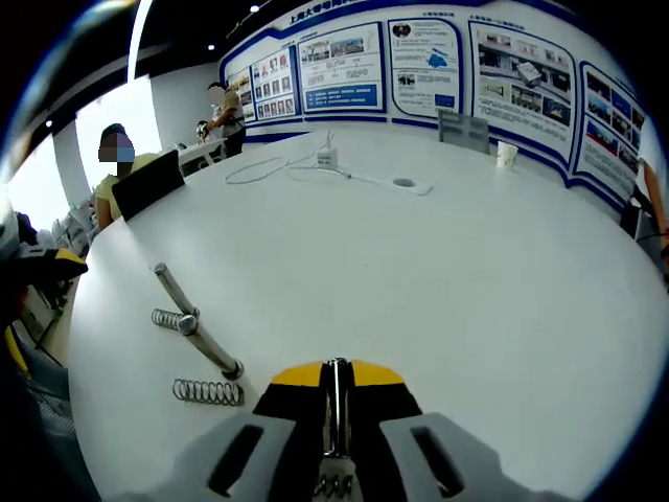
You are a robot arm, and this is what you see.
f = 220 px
Question: Going by depth from the camera, is the point at 365,92 the nearer one relative to the white worktop at 470,293?
Answer: No.

Question: Compute the depth of the point at 514,182 in camera coordinates. Give it in metres. Digits only.
Answer: 0.407

Question: How far is the point at 350,326 from me, looking through this camera? Give it in metres. Digits only.
Answer: 0.152

